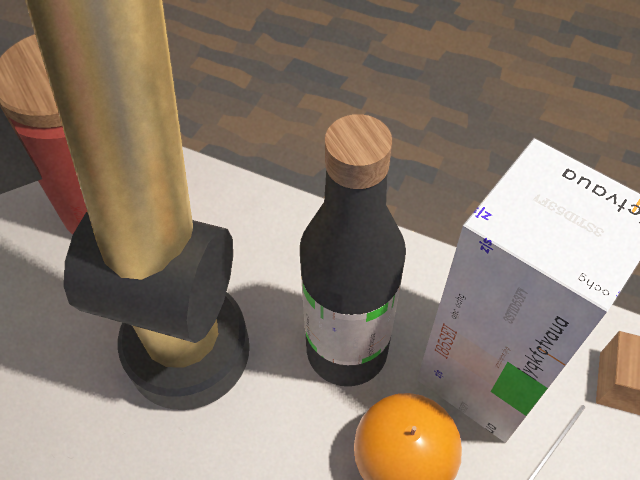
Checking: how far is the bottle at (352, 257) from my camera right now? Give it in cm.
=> 34.9 centimeters
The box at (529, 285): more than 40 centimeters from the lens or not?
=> Nope
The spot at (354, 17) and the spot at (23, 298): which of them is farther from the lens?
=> The spot at (354, 17)
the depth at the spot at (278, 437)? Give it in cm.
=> 46.3 centimeters
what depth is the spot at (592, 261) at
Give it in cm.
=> 30.4 centimeters
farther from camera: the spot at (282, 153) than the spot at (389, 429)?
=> Yep
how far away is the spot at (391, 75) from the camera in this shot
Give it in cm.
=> 179.9 centimeters
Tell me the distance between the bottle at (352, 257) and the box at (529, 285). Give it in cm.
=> 8.8 centimeters
